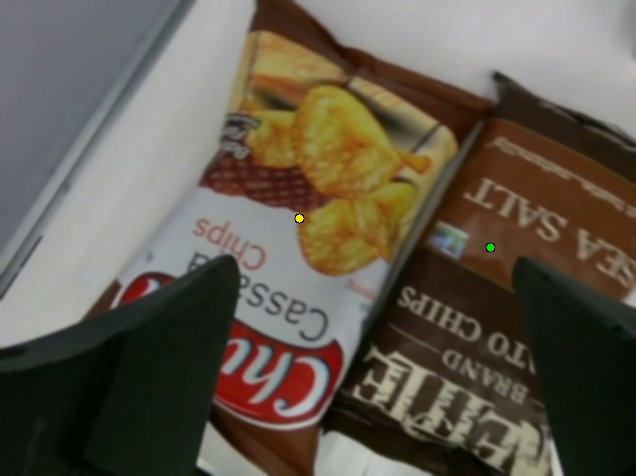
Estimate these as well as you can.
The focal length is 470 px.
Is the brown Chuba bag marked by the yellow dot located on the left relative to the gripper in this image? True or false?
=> True.
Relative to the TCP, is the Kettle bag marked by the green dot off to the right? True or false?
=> True.
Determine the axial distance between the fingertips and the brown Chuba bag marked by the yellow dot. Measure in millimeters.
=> 84
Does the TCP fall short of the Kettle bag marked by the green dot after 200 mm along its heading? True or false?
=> False.
